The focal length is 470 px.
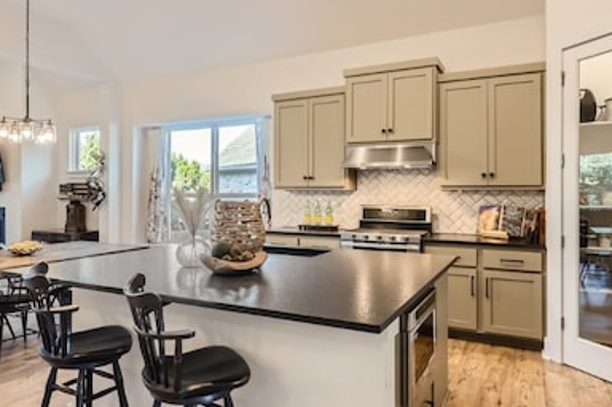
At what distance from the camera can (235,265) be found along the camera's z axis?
2.32 m

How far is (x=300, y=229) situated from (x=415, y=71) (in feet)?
6.74

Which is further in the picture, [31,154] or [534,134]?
[31,154]

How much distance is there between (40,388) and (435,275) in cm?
272

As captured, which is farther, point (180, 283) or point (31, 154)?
point (31, 154)

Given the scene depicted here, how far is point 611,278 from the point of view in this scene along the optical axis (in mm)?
3532

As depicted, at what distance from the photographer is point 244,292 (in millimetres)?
1997

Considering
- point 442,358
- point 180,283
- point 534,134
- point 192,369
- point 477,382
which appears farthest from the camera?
point 534,134

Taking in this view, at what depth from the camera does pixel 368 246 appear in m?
4.64

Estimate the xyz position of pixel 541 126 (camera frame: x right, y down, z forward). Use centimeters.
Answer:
(201, -68, 424)

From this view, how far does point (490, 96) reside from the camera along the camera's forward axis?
173 inches

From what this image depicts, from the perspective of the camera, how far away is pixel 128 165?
22.6 ft

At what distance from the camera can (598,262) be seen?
3.59 m

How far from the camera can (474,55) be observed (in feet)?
15.7

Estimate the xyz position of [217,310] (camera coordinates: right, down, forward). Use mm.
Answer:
(-388, 457, 2006)

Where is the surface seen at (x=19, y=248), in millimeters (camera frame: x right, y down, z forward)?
(-2515, 390, 3872)

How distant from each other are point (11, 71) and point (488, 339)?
25.4 feet

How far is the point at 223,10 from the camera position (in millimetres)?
5117

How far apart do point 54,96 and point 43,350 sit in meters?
6.75

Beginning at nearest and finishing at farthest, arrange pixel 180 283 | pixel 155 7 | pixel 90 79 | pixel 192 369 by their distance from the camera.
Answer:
pixel 192 369
pixel 180 283
pixel 155 7
pixel 90 79

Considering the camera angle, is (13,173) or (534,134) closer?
(534,134)

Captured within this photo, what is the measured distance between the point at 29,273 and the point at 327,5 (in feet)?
13.1

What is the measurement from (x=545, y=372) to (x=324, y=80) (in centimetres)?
357
